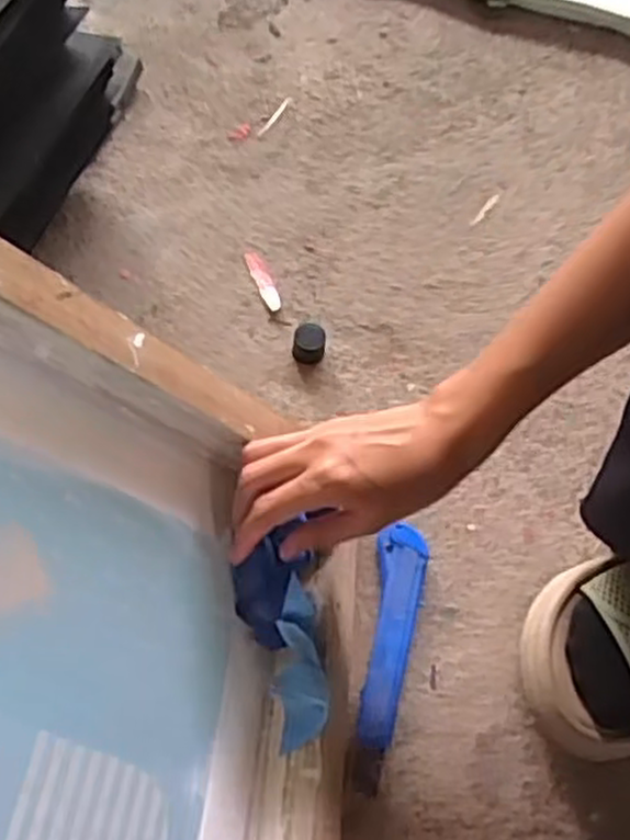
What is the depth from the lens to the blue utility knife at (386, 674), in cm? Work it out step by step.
Edges: (406, 523), (374, 795)
Actual size across the line of sight ~ 16.9 cm
Apparent size = sqrt((406 - 374)**2 + (795 - 523)**2) = 274 px
Focal length ~ 820 px
Depth = focal length * actual size / apparent size = 820 * 16.9 / 274 = 50.6 cm
